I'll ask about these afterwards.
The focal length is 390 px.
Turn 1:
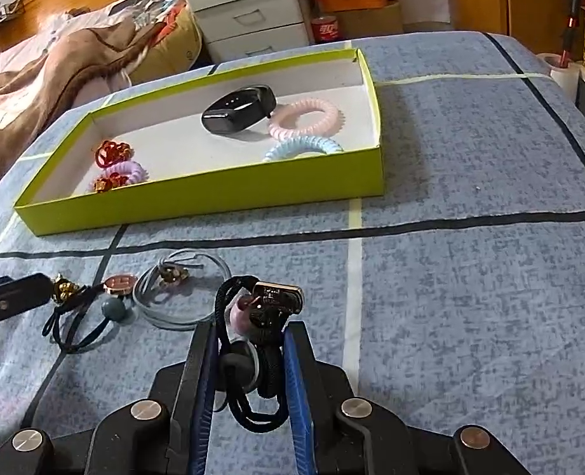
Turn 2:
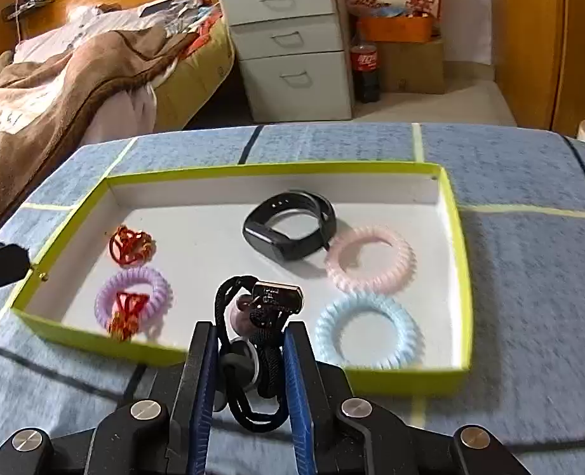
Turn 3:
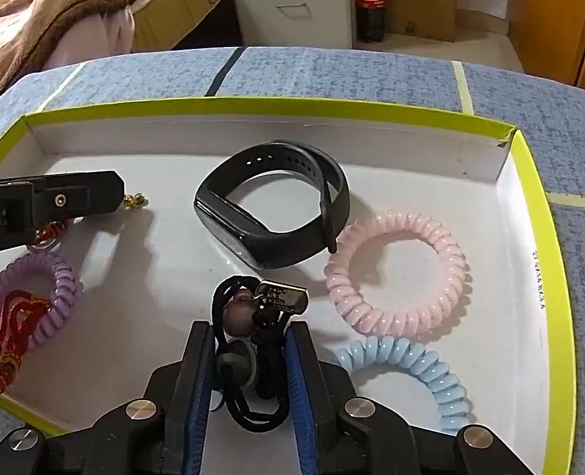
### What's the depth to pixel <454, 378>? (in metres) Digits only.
0.113

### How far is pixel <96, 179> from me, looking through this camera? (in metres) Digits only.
0.149

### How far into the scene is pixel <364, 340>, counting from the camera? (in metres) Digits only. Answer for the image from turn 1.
0.160

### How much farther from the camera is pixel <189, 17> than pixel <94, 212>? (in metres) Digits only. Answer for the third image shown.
0.794

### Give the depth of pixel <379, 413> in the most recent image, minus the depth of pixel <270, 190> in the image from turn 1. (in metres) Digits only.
-0.144

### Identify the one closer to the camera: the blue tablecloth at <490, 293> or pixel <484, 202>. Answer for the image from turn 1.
blue tablecloth at <490, 293>

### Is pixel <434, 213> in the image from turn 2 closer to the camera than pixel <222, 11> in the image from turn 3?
Yes.

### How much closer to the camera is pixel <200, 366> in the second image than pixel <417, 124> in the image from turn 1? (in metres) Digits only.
0.171

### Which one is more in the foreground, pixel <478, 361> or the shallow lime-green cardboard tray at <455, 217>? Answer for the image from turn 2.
pixel <478, 361>

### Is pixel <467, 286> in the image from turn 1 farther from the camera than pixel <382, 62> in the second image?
No.

